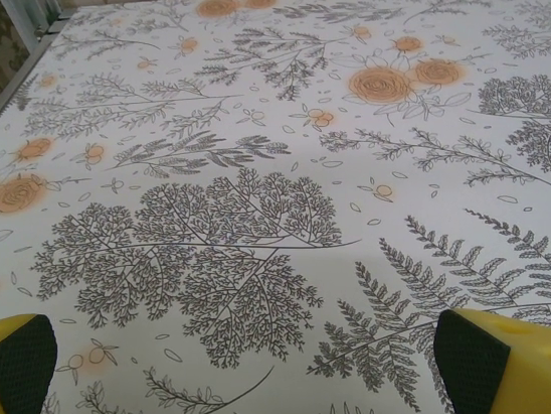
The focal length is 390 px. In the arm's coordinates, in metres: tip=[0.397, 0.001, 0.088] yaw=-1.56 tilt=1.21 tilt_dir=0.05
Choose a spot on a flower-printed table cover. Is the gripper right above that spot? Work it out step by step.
Flower-printed table cover: pixel (244, 194)
Spot straight below the gripper: (262, 409)
Offset right in the image ≈ -0.005 m
Offset up in the image ≈ 0.105 m
Image right, in the arm's axes = (cos(yaw), sin(yaw)) = (cos(-1.56), sin(-1.56)) = (0.011, -1.000)
Image up, in the arm's axes = (-sin(yaw), cos(yaw)) = (1.000, 0.011)
Move = offset right · image right + offset up · image up = -0.005 · (0.011, -1.000) + 0.105 · (1.000, 0.011) = (0.105, 0.006) m
Target = tip + move = (0.397, 0.001) + (0.105, 0.006) = (0.502, 0.007) m
Length of the move = √(0.105² + 0.006²) = 0.105 m
Lined up (within 0.02 m)? 0.105 ≥ 0.02, so no
